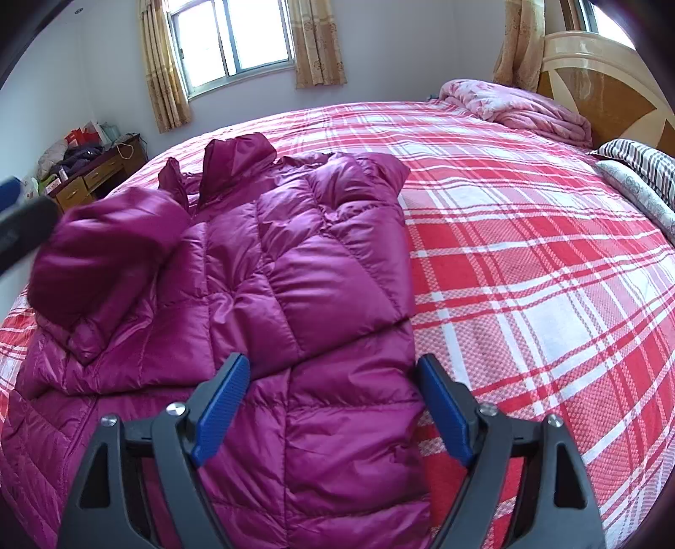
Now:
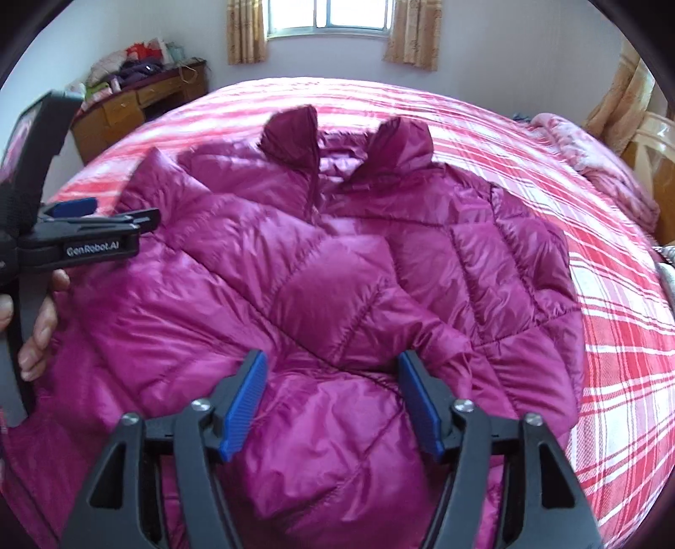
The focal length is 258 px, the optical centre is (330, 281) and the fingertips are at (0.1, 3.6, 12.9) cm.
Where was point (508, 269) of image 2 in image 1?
[301, 203]
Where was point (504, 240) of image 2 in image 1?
[305, 185]
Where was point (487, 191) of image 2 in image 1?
[322, 160]
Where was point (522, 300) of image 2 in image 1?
[303, 219]
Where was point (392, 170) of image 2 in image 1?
[234, 180]
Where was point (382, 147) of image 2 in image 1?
[208, 165]
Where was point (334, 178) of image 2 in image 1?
[196, 203]
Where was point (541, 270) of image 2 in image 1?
[336, 191]
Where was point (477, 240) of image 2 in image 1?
[276, 195]
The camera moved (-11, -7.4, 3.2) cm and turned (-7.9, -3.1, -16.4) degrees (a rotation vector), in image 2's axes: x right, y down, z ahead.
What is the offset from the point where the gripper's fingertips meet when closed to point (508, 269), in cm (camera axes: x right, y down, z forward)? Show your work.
Match in image 1: (301, 203)
Lens distortion: too large to triangulate
Depth: about 14.0 cm
Right of the camera: about 11.8 cm
Down from the camera: about -0.8 cm
From the fingertips = (right, down, depth) - fingertips = (11.8, -0.8, 14.0) - (0.1, 3.6, 12.9) = (11.7, -4.4, 1.1) cm
Between the fingers? no
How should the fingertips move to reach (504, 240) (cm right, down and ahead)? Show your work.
Match in image 1: (305, 185)
Lens distortion: too large to triangulate
Depth: about 15.4 cm
Right of the camera: about 12.6 cm
Down from the camera: about -3.0 cm
From the fingertips = (right, down, depth) - fingertips = (12.6, -3.0, 15.4) - (0.1, 3.6, 12.9) = (12.5, -6.6, 2.5) cm
Between the fingers? no
